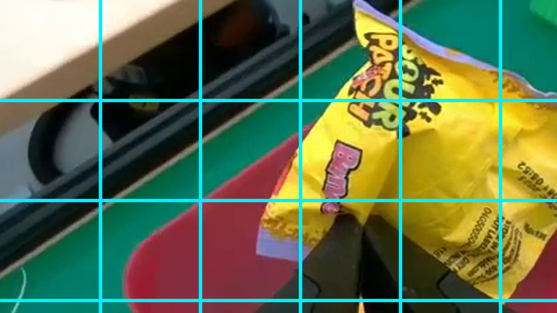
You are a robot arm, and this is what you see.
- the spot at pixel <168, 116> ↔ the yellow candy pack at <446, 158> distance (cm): 21.6
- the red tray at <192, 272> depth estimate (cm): 19.3
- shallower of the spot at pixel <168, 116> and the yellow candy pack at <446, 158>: yellow candy pack at <446, 158>
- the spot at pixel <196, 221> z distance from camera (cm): 18.6
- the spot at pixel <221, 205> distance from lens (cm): 19.0
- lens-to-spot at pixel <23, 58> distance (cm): 32.0
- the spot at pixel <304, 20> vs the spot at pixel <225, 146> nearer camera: spot at pixel <225, 146>
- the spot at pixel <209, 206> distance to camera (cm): 18.7
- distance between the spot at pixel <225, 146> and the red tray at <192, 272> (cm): 10.8
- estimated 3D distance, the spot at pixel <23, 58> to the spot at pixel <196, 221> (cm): 22.2
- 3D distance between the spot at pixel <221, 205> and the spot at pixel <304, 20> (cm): 103.6
